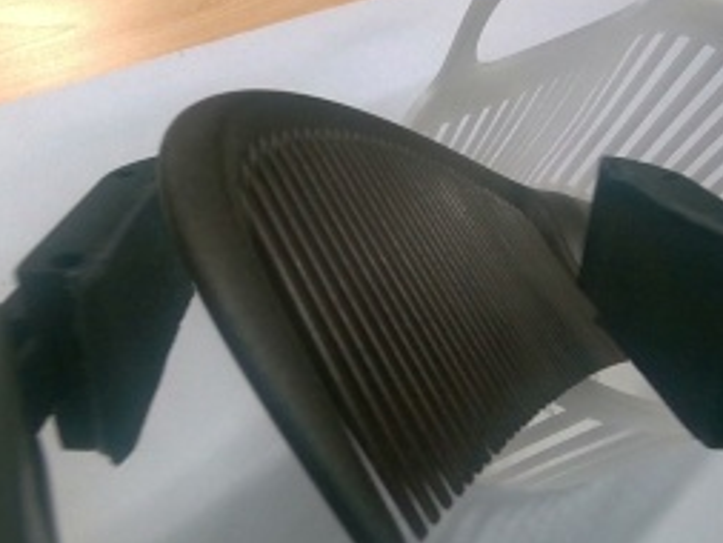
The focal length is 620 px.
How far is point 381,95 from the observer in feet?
0.85

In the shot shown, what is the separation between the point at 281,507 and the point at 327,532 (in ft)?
0.05

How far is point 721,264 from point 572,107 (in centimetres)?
11.7

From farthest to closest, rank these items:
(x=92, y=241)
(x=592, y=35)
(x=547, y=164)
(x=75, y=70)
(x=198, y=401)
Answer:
(x=75, y=70) → (x=547, y=164) → (x=198, y=401) → (x=592, y=35) → (x=92, y=241)

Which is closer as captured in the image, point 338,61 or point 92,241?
point 92,241

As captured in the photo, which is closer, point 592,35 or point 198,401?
point 592,35

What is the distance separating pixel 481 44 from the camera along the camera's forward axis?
0.29 meters

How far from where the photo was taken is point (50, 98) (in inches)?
8.77

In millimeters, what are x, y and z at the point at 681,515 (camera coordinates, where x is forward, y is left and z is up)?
(196, -100, -76)

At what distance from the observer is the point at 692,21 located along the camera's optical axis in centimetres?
17.7

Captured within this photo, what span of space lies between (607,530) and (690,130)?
0.13m

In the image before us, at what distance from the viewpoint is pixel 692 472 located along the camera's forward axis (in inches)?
8.05

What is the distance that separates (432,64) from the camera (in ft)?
0.91

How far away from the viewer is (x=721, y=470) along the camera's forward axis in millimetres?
207

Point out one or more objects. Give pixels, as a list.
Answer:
- dark brown comb (387, 330)

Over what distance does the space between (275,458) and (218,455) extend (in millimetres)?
16

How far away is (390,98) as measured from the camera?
10.28 inches

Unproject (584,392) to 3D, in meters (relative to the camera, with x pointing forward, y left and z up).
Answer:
(0.098, -0.035, -0.019)
